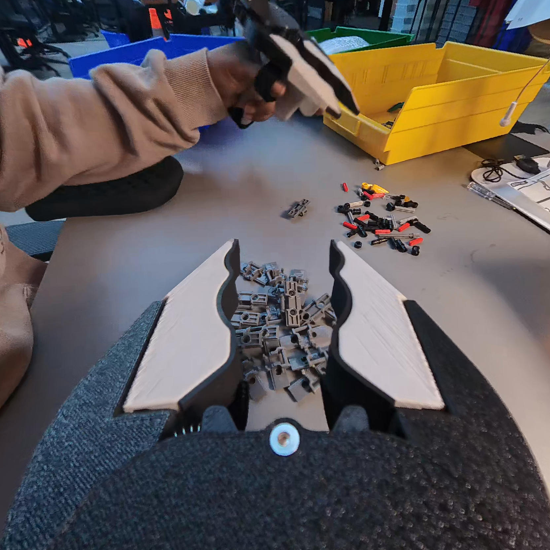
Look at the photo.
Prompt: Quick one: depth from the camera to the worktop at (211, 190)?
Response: 35.3 centimeters

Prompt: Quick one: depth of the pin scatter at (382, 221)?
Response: 29.0 centimeters

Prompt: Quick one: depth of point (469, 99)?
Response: 33.9 centimeters

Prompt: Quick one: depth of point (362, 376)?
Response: 6.7 centimeters

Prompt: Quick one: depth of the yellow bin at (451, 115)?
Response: 35.0 centimeters

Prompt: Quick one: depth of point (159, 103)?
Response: 31.4 centimeters

